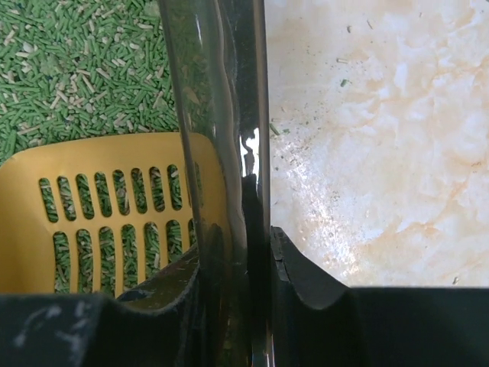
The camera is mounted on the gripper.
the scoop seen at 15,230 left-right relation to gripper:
Left.
